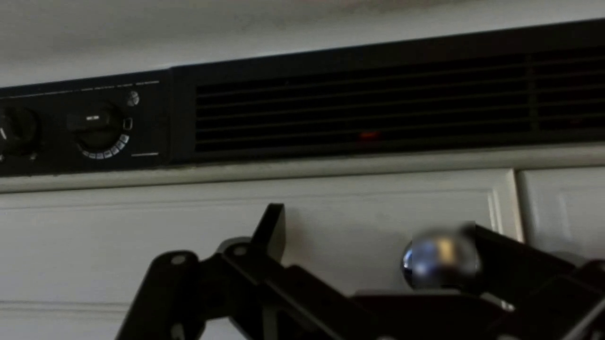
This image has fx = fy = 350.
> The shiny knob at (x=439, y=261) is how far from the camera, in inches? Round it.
Around 5 in.
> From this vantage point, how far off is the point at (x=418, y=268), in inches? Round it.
It's about 5 in away.
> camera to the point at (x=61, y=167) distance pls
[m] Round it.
0.19 m from the camera.
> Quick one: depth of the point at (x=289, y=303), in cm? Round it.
It's about 9 cm away.
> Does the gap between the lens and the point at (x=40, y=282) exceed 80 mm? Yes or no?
Yes
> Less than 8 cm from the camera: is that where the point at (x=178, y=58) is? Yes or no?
No
